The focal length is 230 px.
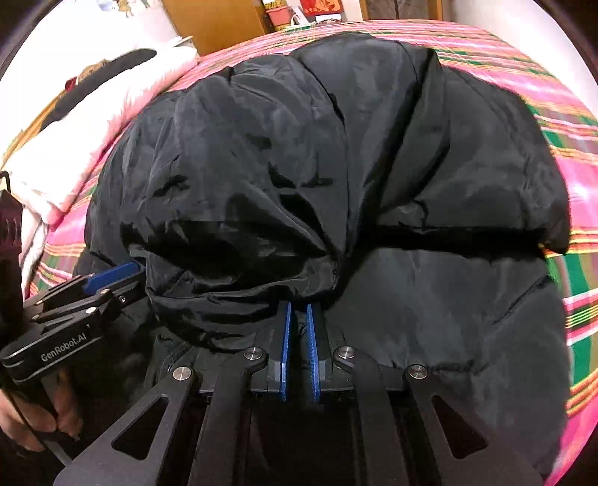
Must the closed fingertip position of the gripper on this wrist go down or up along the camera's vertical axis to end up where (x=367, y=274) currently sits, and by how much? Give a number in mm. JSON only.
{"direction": "up", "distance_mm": 25}

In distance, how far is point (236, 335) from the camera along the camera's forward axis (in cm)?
11.1

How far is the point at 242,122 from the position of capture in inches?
4.00

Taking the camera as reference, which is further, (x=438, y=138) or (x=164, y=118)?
(x=164, y=118)

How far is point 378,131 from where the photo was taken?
0.095m

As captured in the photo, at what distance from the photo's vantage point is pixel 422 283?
101mm

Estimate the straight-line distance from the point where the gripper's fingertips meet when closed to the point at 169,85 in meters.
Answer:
1.018

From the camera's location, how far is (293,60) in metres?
0.119

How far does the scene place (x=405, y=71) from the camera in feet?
0.287

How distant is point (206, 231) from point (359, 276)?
0.077m

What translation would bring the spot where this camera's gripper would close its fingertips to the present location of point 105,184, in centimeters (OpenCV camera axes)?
(-18.0, -9.8, 2.3)

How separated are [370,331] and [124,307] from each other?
6.46 inches

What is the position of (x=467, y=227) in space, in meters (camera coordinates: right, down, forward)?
(0.081, -0.011, 0.088)

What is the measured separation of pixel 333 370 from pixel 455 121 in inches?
5.29

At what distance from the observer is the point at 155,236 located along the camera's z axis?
0.341 ft

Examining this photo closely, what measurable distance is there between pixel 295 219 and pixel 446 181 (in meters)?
0.078

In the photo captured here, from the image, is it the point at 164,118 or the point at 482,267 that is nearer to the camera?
the point at 482,267

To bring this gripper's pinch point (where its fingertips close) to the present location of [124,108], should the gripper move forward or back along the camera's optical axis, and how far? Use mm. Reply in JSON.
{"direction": "forward", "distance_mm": 366}

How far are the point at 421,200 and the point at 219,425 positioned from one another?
0.396 feet

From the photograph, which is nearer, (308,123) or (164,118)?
(308,123)

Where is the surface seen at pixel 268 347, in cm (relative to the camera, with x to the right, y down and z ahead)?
(-1.1, 3.6, 8.1)

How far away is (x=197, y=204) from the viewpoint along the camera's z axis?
0.097 meters

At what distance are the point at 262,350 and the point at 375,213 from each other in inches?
3.13

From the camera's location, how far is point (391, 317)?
97 mm

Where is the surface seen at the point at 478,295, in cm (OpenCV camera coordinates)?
(9.1, 2.2, 8.7)
